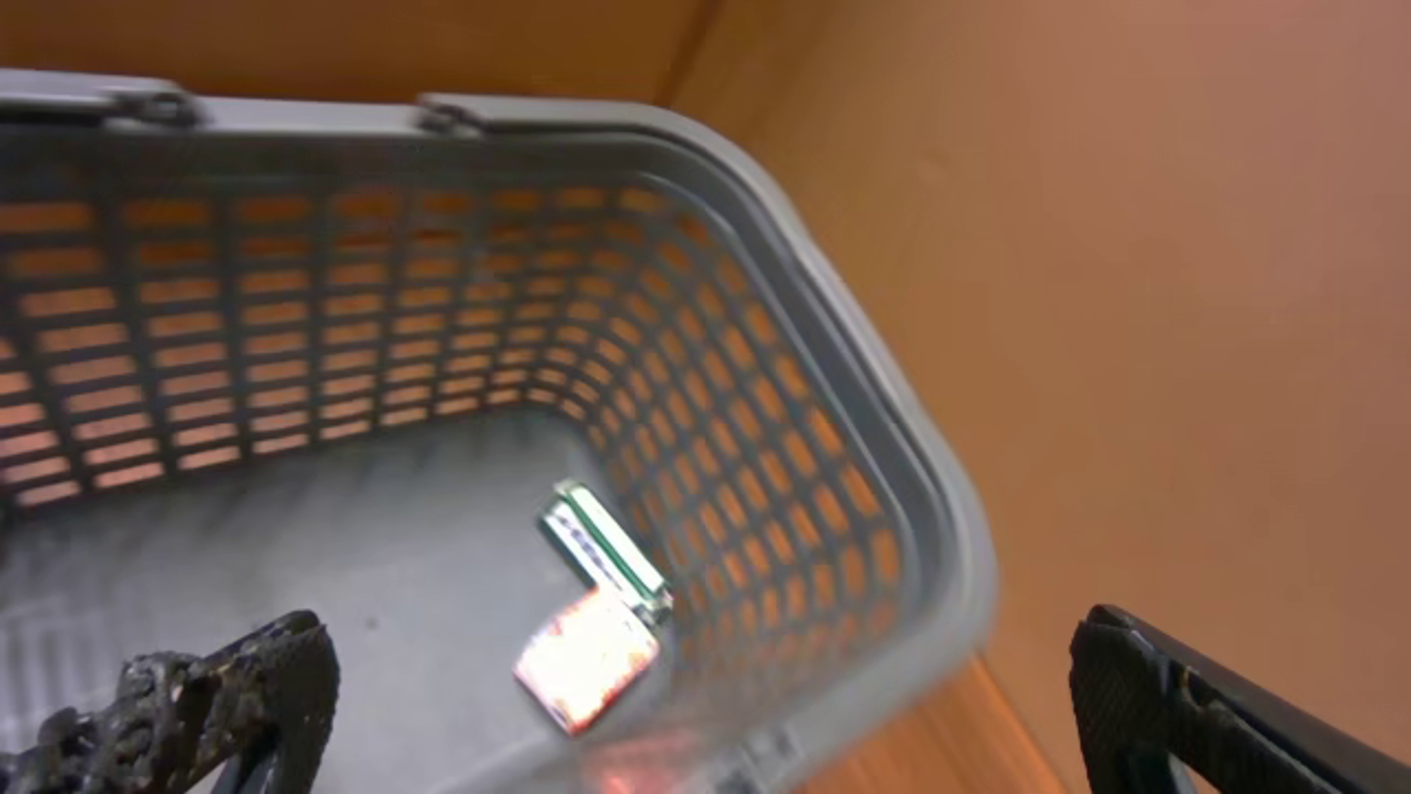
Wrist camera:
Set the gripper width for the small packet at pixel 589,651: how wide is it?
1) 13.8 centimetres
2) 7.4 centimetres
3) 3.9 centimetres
2)
